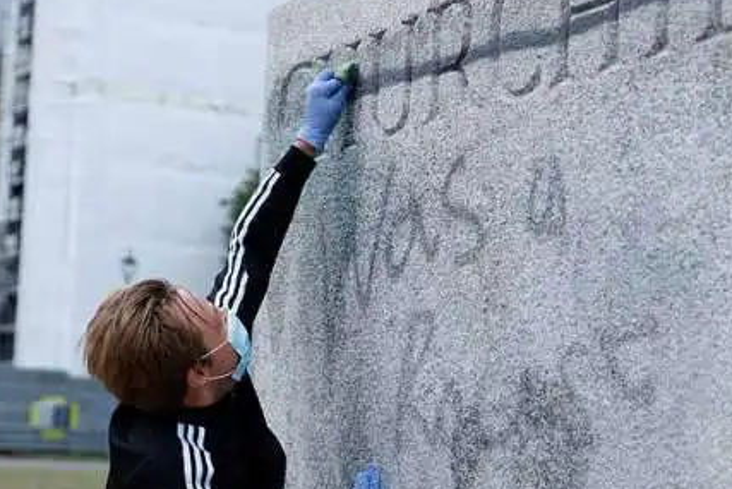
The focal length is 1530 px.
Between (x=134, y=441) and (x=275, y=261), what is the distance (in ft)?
3.31

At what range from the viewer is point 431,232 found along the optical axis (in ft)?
11.1

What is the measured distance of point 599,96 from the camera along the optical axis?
2.82 m

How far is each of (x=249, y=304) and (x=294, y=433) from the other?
1.58 ft

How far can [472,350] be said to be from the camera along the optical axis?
3.18 m

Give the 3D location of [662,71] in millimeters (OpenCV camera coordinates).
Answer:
(510, -298, 2648)

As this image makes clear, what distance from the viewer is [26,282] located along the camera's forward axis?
49530 millimetres

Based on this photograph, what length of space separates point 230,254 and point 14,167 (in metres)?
50.2

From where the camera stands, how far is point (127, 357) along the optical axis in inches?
112

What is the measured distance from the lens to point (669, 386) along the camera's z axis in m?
2.55

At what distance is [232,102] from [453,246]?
47051 millimetres

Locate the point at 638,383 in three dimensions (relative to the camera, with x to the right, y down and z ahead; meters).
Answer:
(0.47, 0.24, 2.63)

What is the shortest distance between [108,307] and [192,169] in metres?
47.2

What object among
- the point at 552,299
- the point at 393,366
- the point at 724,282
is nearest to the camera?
the point at 724,282

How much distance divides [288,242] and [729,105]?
175 cm

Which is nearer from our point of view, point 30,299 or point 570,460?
point 570,460

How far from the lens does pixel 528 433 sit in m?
2.96

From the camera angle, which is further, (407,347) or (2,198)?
(2,198)

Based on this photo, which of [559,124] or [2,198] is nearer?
[559,124]

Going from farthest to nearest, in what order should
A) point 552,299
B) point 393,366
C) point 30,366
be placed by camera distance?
point 30,366
point 393,366
point 552,299

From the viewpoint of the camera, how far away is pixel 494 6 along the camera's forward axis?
10.5 ft

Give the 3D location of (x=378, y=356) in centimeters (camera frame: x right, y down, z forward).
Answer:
(3, 26, 353)

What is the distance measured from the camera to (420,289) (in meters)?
3.39
